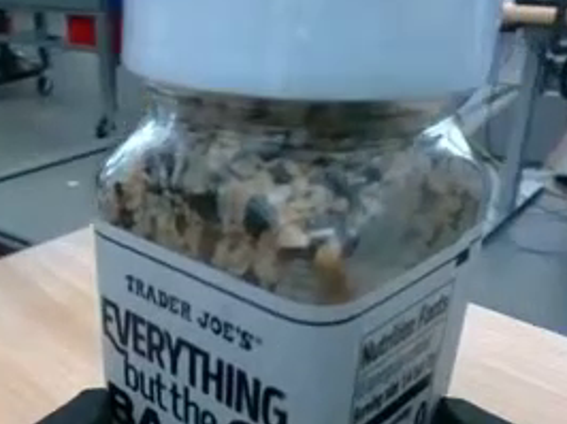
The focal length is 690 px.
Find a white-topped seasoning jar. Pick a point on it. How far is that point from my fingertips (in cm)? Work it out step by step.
Where the fingertips would meet: pixel (279, 420), depth ≈ 10.9 cm
White-topped seasoning jar: pixel (297, 186), depth ≈ 7.6 cm
Forward = object depth − fingertip depth = 7.6 − 10.9 = -3.3 cm
Right of the fingertips ≈ -0.1 cm
Down from the fingertips ≈ -3.1 cm
Total distance = √(forward² + right² + down²) = √((-3.3)² + (-0.1)² + (-3.1)²) = 4.5 cm
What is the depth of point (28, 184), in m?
2.819
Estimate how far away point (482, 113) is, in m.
3.328
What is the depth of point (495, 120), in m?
3.246
